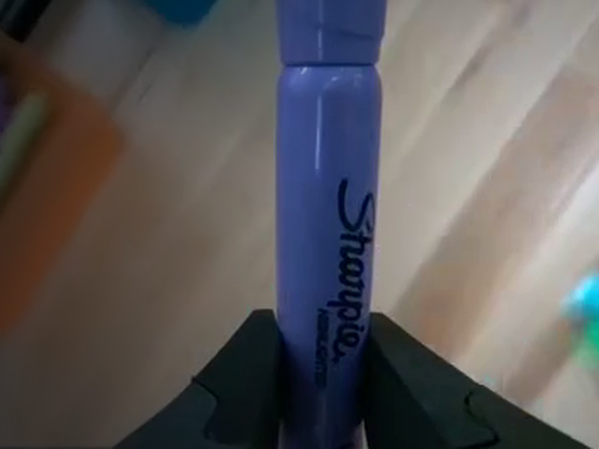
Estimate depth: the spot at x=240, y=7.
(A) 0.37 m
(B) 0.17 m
A
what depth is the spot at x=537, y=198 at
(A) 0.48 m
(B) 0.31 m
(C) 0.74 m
B
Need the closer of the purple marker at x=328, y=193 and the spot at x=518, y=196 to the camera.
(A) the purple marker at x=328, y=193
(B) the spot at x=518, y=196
A
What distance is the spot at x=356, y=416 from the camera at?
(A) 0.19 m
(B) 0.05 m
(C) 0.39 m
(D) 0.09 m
D
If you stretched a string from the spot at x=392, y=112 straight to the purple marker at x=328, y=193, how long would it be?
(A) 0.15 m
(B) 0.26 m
B
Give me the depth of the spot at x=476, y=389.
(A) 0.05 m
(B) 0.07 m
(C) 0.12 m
B
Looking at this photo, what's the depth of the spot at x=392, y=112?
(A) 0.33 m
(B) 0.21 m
A
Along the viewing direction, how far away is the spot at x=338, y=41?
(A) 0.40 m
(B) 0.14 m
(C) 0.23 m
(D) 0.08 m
D
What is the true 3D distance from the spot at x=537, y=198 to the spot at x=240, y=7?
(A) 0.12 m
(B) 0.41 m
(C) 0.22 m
C
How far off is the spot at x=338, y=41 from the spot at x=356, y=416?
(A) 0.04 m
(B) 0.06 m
B
